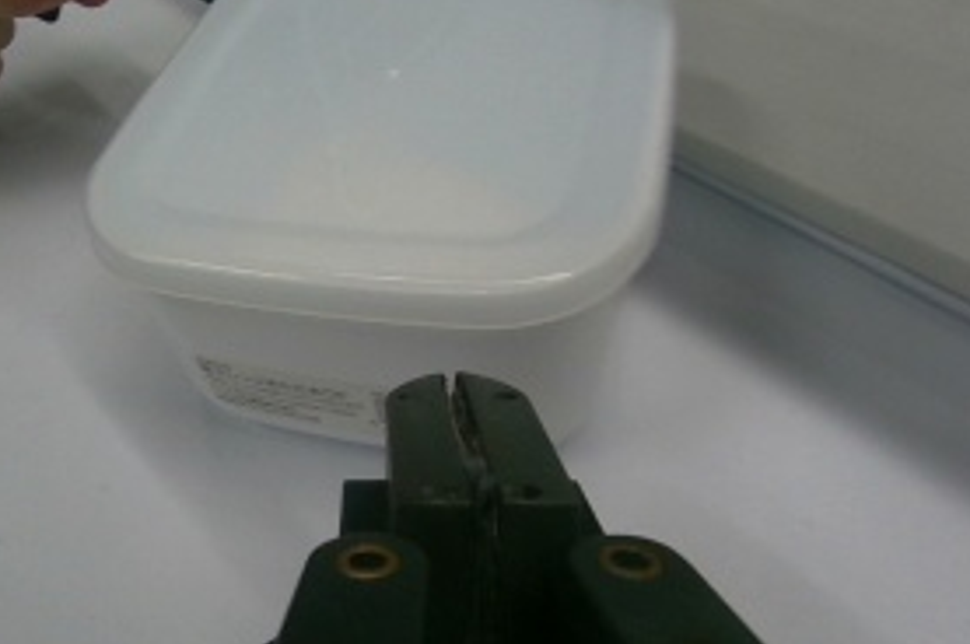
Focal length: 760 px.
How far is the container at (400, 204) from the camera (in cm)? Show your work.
Actual span ≈ 10.6 cm
Opposite edges: (89, 211), (660, 211)
Apparent span = 660 − 89 = 571 px
Distance from the camera = focal length × actual span ÷ apparent span = 760 × 10.6 ÷ 571 = 14.1 cm
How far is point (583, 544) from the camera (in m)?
0.074
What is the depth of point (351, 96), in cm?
15.8
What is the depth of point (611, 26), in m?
0.160
